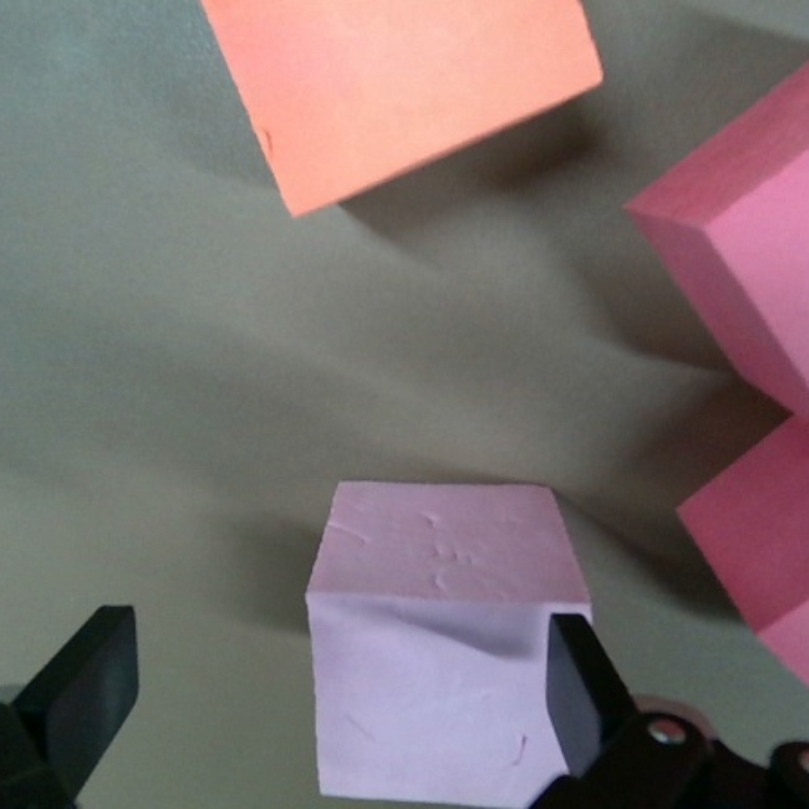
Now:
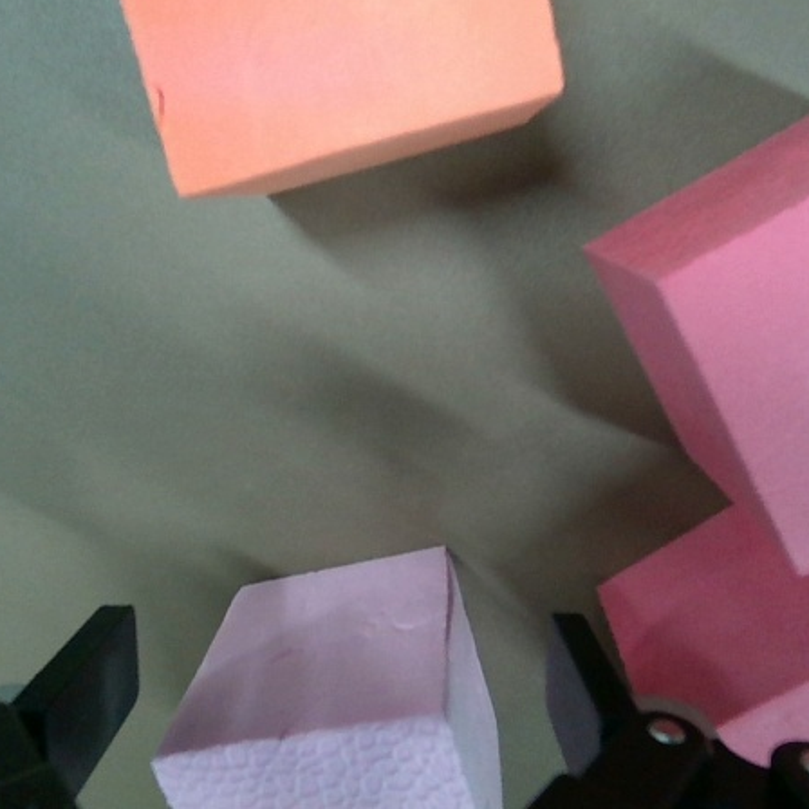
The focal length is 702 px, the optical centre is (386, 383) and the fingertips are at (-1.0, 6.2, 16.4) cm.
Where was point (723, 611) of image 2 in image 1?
[794, 507]
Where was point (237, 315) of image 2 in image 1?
[324, 312]
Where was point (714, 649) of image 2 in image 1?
[789, 541]
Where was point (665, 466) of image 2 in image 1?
[726, 391]
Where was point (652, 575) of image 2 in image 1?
[726, 488]
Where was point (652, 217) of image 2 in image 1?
[684, 171]
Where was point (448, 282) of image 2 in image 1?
[507, 256]
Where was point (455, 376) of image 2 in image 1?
[524, 338]
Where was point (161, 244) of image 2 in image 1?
[250, 260]
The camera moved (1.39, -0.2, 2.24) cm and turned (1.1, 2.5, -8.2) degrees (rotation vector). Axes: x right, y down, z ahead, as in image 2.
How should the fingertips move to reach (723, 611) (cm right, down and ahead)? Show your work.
Match in image 1: (794, 507)
Lens distortion: small
Corrected for the turn = (794, 507) rotated by (-1.1, -2.5, 8.2) degrees = (734, 572)
Parallax in y = 572 - 611 = -39 px
Pixels from centre = 572 - 383 = 189 px
Depth = (focal length * move down - pixels from centre * move ahead) / parallax = (702 * (-0.2) - 189 * 2.24) / (-39) = (-140.4 - 423.36) / (-39) = -563.76 / (-39) = 14.5 cm
Right of the camera = (x - centre x) * depth / focal length = (723 - 386) * 14.5 / 702 = 7.0 cm
Down from the camera = (y - centre y) * depth / focal length = (611 - 383) * 14.5 / 702 = 4.7 cm
Offset = (right, down, depth) - fingertips = (7.0, 4.7, 14.5) - (-1.0, 6.2, 16.4) = (8.0, -1.5, -1.9) cm
Between the fingers? no
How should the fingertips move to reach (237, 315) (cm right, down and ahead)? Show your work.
Match in image 1: (324, 312)
Lens distortion: small
Corrected for the turn = (324, 312) rotated by (-1.1, -2.5, 8.2) degrees = (303, 315)
Parallax in x = 303 - 237 = 66 px
Pixels from centre = 303 - 386 = -83 px
Depth = (focal length * move right - pixels from centre * move ahead) / parallax = (702 * 1.39 - (-83) * 2.24) / 66 = (975.78 - (-185.92)) / 66 = 1161.7 / 66 = 17.6 cm
Right of the camera = (x - centre x) * depth / focal length = (237 - 386) * 17.6 / 702 = -3.7 cm
Down from the camera = (y - centre y) * depth / focal length = (315 - 383) * 17.6 / 702 = -1.7 cm
Offset = (right, down, depth) - fingertips = (-3.7, -1.7, 17.6) - (-1.0, 6.2, 16.4) = (-2.7, -7.9, 1.2) cm
Between the fingers? no
